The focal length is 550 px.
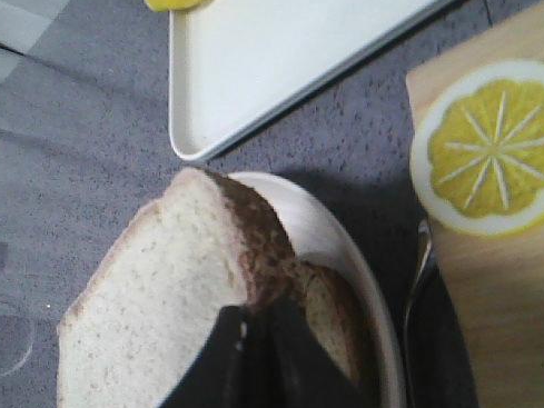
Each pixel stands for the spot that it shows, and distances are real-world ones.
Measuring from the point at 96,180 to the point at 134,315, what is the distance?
29.2 cm

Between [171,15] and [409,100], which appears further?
[171,15]

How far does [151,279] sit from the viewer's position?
0.168 meters

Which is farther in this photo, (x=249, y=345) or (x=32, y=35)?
(x=32, y=35)

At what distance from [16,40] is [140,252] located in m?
0.625

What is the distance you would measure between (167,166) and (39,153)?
0.268 meters

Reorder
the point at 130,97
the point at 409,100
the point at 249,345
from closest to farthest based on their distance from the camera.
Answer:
the point at 249,345 → the point at 409,100 → the point at 130,97

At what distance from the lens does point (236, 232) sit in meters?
0.127

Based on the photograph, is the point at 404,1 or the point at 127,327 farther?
the point at 404,1

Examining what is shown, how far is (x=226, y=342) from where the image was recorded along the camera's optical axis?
0.094 metres

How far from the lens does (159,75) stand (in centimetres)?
40.7

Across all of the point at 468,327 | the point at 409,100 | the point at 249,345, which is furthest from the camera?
the point at 409,100

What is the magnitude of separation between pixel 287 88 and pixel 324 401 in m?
0.227

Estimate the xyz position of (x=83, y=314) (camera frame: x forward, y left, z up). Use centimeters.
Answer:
(20.8, 7.2, -4.2)

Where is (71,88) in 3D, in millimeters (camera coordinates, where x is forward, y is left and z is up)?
(543, 201, 116)

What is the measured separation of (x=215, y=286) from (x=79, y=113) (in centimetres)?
42.2

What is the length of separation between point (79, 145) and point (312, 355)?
44.6cm

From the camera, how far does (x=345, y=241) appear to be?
7.85 inches

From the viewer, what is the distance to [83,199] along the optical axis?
452 millimetres

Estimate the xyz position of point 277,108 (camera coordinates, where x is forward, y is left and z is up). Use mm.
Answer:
(276, -3, 48)

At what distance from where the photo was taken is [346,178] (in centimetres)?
24.3

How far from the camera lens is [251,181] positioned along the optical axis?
24.9 cm

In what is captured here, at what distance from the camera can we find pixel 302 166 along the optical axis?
265mm
